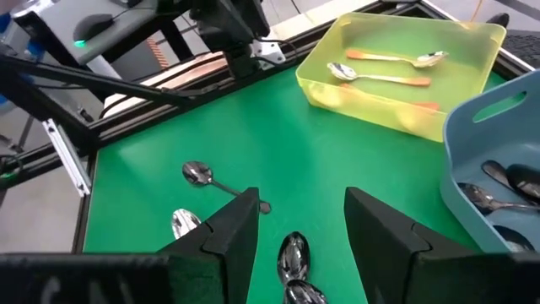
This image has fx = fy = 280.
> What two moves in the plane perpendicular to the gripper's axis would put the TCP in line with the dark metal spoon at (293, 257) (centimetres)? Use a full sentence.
To center the dark metal spoon at (293, 257) on the tool axis, the gripper moves 1.3 cm to the right and 17.2 cm down.
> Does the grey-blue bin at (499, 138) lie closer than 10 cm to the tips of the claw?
no
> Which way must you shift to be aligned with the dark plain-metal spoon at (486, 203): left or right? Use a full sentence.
The side of the gripper that the dark plain-metal spoon at (486, 203) is on is the right.
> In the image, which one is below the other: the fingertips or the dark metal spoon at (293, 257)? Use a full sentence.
The dark metal spoon at (293, 257) appears below the fingertips in the image.
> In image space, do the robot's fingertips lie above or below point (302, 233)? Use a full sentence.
The robot's fingertips appear above point (302, 233) in the 2D image.
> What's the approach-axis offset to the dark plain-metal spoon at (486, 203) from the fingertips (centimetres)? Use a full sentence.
The approach-axis offset between the TCP and the dark plain-metal spoon at (486, 203) is 17.7 cm.
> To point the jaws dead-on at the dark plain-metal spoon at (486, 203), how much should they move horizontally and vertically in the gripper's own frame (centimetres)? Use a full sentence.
In gripper coordinates, pointing the fingers straight at the dark plain-metal spoon at (486, 203) calls for a shift of 23.5 cm to the right and 10.8 cm down.
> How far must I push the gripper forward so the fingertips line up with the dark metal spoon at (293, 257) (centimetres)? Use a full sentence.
Along the gripper's pointing direction, the dark metal spoon at (293, 257) lies ahead of the fingertips by 16.5 cm.
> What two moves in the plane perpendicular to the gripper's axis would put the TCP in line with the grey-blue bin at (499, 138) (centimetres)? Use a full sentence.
Aligning the claw with the grey-blue bin at (499, 138) in the gripper frame takes 26.9 cm to the right and 4.5 cm down.
